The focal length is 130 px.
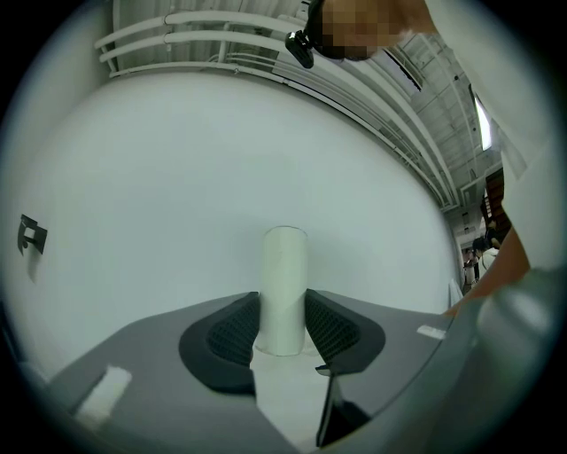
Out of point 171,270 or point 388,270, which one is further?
point 388,270

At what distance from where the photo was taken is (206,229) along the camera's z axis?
12.79 inches

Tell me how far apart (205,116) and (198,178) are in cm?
40.7

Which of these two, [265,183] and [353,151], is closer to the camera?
[265,183]

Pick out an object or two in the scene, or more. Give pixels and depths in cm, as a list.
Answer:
- tube (284, 287): 10.6 cm

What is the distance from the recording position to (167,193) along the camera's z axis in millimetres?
314

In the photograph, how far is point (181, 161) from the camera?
360 millimetres

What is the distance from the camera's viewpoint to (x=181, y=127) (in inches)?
16.22

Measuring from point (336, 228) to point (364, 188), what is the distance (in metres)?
0.39

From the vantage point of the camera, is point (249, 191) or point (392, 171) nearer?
point (249, 191)

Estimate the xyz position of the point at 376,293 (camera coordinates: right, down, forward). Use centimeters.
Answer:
(37.8, 28.5, 45.7)

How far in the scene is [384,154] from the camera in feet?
3.89

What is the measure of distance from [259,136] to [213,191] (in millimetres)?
357

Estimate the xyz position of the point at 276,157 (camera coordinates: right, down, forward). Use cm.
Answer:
(-3.6, -27.8, 51.4)

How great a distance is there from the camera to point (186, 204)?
0.33 m

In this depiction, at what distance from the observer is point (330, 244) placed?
0.45 metres

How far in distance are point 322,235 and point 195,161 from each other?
1.664 feet

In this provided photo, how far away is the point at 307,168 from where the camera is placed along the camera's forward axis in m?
0.56
